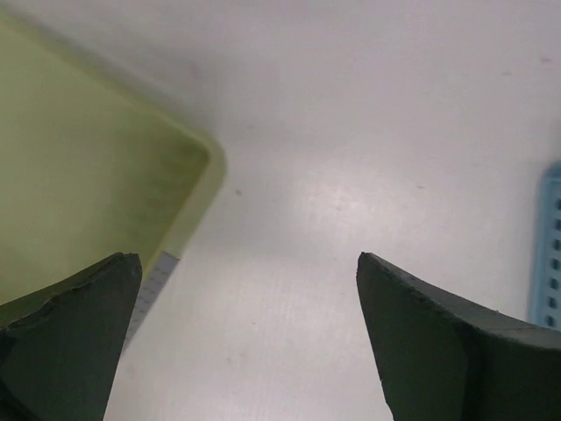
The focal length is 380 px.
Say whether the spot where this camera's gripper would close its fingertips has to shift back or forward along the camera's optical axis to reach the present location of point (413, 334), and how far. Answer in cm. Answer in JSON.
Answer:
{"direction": "back", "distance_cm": 4.8}

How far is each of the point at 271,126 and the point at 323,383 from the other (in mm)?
203

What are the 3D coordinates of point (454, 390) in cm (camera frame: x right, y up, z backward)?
(3.6, -3.7, -8.1)

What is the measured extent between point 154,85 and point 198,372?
217mm

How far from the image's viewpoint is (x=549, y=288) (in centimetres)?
29.1

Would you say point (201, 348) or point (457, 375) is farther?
point (201, 348)

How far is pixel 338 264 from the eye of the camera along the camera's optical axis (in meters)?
0.288

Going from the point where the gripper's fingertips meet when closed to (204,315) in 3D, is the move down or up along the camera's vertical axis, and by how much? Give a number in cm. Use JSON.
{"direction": "down", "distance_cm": 6.0}

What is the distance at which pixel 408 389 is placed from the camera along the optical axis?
10.4cm

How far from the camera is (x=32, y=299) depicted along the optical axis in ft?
0.297

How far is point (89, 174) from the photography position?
0.858ft

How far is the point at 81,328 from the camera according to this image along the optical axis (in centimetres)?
9.8

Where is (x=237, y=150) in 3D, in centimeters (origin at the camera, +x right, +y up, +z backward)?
(-3.1, 4.2, -26.9)

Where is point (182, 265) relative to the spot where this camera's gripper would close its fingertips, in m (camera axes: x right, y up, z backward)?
(-0.059, -0.021, -0.129)

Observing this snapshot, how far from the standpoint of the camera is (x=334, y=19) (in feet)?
0.860

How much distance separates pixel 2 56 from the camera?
0.244 m

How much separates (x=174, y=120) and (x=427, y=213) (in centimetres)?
19.5

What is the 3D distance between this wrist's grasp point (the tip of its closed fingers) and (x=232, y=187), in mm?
131

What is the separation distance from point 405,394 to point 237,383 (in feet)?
0.720

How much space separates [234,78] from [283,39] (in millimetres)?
43

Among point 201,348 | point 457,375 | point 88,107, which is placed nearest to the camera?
point 457,375

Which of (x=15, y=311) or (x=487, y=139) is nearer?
(x=15, y=311)

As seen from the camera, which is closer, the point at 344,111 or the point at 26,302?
the point at 26,302

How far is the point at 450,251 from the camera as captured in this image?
0.295 meters

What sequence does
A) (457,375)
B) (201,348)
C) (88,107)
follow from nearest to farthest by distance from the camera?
1. (457,375)
2. (88,107)
3. (201,348)

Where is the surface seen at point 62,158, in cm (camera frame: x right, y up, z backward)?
(-15.5, 3.7, -25.8)

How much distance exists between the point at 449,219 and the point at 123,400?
0.288 meters
